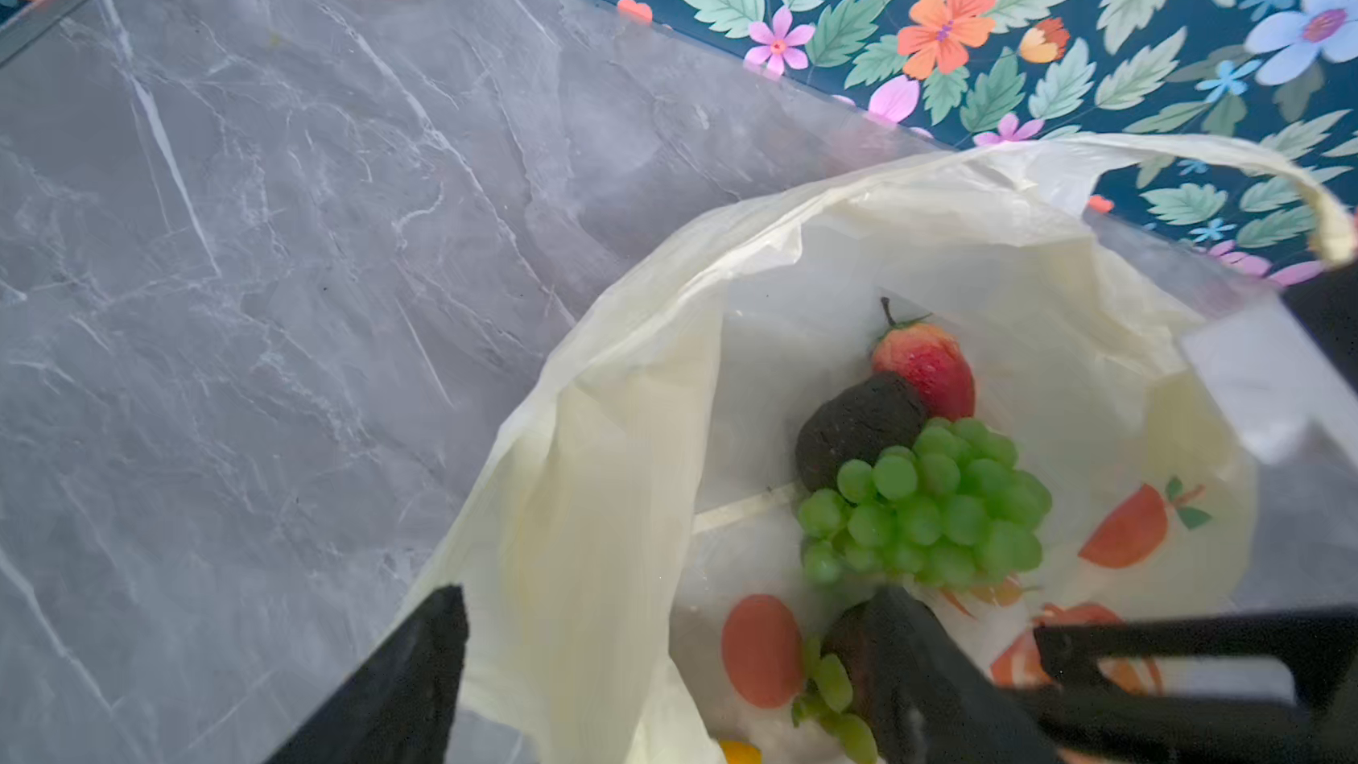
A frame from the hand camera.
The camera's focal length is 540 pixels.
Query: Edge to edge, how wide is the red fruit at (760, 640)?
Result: 1.6 inches, roughly.
